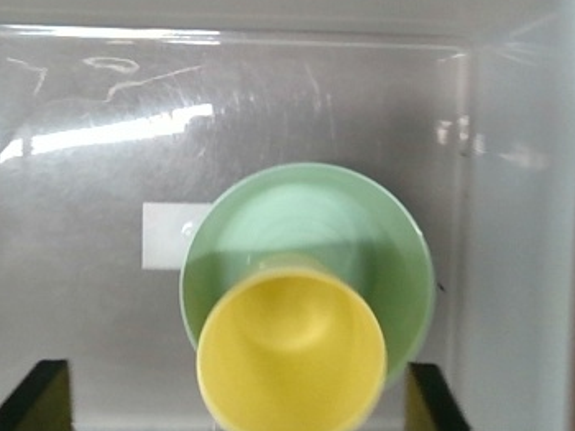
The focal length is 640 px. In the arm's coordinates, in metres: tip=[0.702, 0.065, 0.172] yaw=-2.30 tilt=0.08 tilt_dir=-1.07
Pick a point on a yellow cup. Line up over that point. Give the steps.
Yellow cup: pixel (293, 347)
Where the gripper would land: (250, 283)
Error right in the image ≈ 0.022 m
Error up in the image ≈ -0.033 m
Image right, in the arm's axes = (cos(yaw), sin(yaw)) = (cos(-2.30), sin(-2.30)) = (-0.666, -0.746)
Image up, in the arm's axes = (-sin(yaw), cos(yaw)) = (0.746, -0.666)
Move = error right × image right + error up × image up = 0.022 × (-0.666, -0.746) + (-0.033) × (0.746, -0.666) = (-0.039, 0.006) m
Target = tip + move = (0.702, 0.065) + (-0.039, 0.006) = (0.663, 0.071) m
Distance to move = √((-0.039)² + 0.006²) = 0.039 m
Lined up to begin with (within 0.02 m)? 0.039 ≥ 0.02, so no
